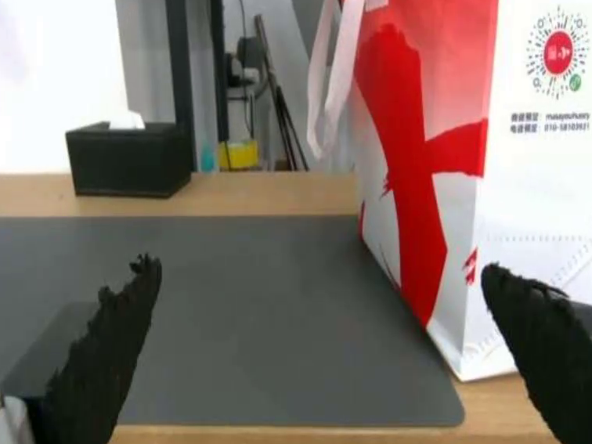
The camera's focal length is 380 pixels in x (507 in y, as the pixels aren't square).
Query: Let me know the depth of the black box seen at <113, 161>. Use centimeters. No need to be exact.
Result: ~72 cm
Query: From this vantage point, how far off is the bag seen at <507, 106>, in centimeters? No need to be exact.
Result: ~27 cm
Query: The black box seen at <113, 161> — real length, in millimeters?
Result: ~232 mm
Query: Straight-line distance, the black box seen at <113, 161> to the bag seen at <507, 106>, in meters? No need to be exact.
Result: ~0.67 m
